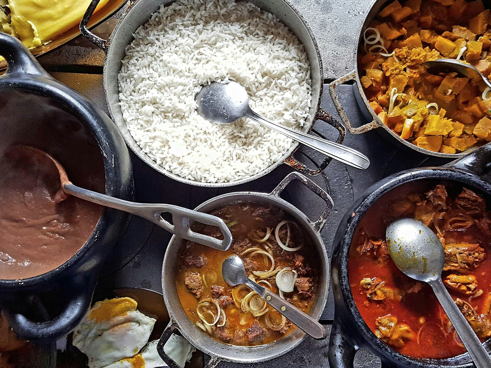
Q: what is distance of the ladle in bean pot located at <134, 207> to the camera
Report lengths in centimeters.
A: 72.7
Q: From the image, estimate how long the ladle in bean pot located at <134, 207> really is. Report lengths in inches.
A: 11.8
